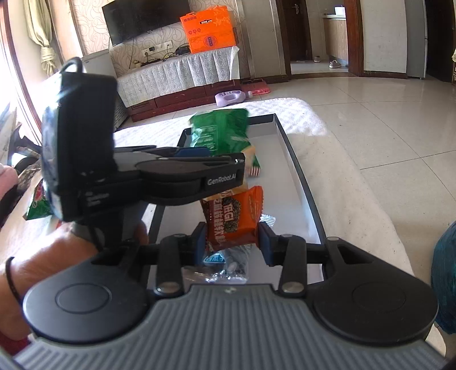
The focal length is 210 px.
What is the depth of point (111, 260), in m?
0.067
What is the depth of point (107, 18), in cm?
149.6
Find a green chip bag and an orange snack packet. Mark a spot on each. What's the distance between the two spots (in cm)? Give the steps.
Green chip bag: pixel (221, 130), depth ≈ 28.7 cm
Orange snack packet: pixel (233, 216), depth ≈ 13.3 cm
Offset in the image plane ≈ 8.9 cm
Depth offset = 28.7 - 13.3 = 15.4 cm
Total distance = sqrt(offset in the image plane^2 + depth offset^2) = sqrt(8.9^2 + 15.4^2) = 17.8 cm
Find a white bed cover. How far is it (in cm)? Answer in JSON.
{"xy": [352, 215], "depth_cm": 21.0}
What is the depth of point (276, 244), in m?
0.099
